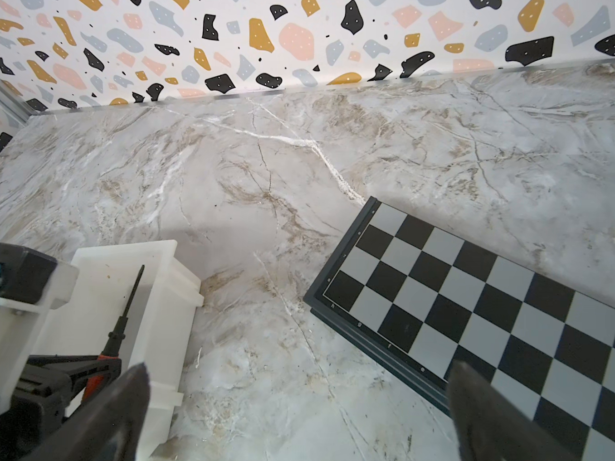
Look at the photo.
Query: does the white rectangular plastic bin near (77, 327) fall within 5 in of gripper tips
Write 1 for yes and 0 for no.
Result: 0
Query: How far left or right of the fingertips is the checkered board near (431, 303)?
Result: right by 4.2 in
Query: I need the distance between the fingertips and the screwdriver.
Result: ~10.9 in
Query: Please tell me the depth of the checkered board as seen from the camera.
Result: ~9.9 in
